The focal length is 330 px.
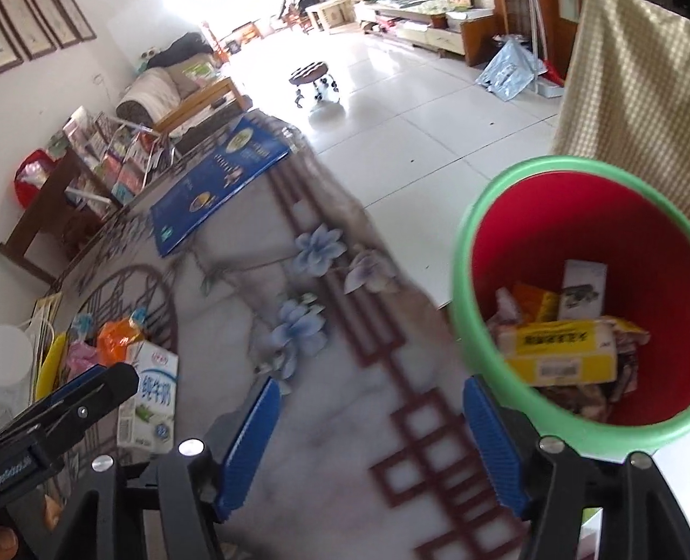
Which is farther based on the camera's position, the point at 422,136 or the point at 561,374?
the point at 422,136

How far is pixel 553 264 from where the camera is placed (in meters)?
0.31

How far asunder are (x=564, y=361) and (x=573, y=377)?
0.02m

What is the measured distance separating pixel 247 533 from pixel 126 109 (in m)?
2.19

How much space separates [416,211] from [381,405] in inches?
46.83

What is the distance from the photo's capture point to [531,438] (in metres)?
0.07

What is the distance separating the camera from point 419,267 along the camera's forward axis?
3.894ft

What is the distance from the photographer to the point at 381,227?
135.2 cm

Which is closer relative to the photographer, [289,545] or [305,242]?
[289,545]

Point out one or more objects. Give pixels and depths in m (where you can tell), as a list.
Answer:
- small stool [313,77]: 2.120 m
- pink wrapper [81,359]
- orange wrapper [118,336]: 0.330 m
- white jar [5,356]
- blue book [218,182]: 0.492 m
- yellow box [558,347]: 0.252 m

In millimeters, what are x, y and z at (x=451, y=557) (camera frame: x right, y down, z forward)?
(68, 189, 159)

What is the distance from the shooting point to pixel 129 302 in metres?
0.44

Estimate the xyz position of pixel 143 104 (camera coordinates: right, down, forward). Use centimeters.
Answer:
(-124.3, -107.1, 153.5)

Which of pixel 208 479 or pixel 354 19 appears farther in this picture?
pixel 354 19

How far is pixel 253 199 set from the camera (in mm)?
443

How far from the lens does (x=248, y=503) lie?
229mm

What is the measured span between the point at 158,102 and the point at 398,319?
2.40 m

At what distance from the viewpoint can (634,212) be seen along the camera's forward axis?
221 mm
